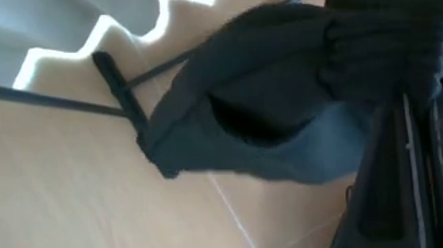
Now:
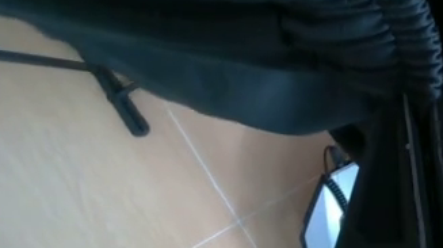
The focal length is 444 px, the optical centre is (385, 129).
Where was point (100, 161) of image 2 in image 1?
[132, 203]
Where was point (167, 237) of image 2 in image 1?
out of view
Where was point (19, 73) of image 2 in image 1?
[62, 121]
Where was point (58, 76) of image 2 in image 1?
[97, 123]
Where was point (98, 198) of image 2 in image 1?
[128, 239]
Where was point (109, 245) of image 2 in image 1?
out of view
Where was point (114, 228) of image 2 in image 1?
out of view
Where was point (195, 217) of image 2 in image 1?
out of view
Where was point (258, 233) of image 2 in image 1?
out of view
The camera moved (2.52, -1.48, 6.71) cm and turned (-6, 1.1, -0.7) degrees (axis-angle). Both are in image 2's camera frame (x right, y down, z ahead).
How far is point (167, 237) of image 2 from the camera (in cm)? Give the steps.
Same point in image 1: out of view, so can't triangulate
Estimated depth ≈ 123.4 cm
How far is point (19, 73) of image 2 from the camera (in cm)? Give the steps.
Same point in image 1: (62, 121)
Lens distortion: too large to triangulate
Estimated depth ≈ 118.4 cm
